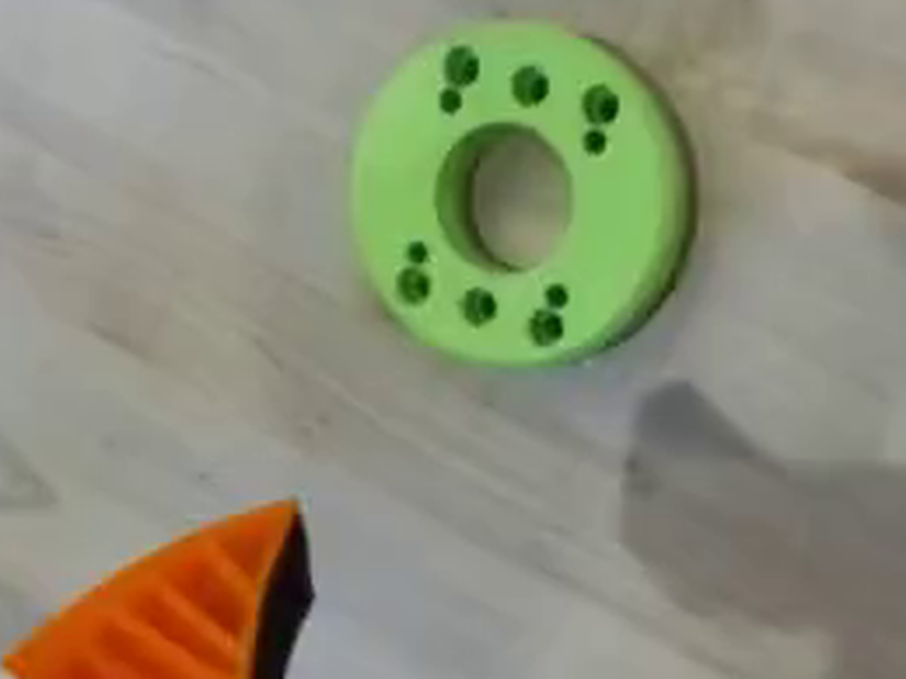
The z-distance from the camera to the lime-green disc at (515, 75) is 32.3 cm.
From the image, the width of the lime-green disc at (515, 75) is estimated at 8.9 cm.
